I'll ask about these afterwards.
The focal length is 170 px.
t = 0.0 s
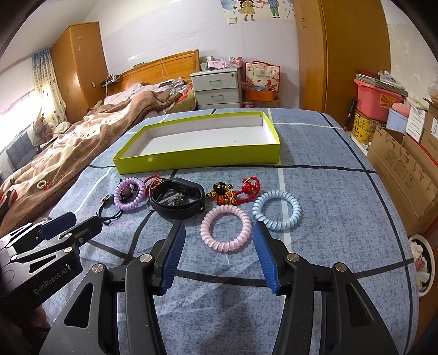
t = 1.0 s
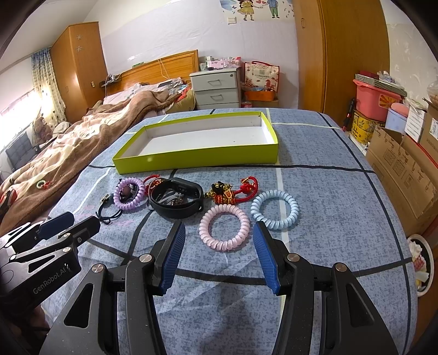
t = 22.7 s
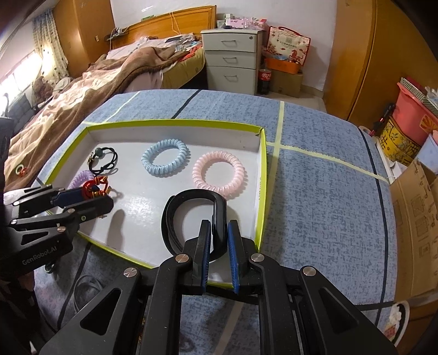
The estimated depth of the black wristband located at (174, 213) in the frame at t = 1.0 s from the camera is 17.5cm.
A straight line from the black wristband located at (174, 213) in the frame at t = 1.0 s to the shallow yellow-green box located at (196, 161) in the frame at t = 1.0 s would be 9.7cm long.
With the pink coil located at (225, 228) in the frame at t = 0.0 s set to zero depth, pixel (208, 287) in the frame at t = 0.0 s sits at -4.8cm.
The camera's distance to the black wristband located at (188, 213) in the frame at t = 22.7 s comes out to 14.8cm.
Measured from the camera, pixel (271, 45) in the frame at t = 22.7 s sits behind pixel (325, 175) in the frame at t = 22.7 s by 81.1cm.
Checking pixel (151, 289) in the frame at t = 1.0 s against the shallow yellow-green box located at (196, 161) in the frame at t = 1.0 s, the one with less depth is pixel (151, 289) in the frame at t = 1.0 s.
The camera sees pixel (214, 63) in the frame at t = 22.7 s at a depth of 102.0cm.
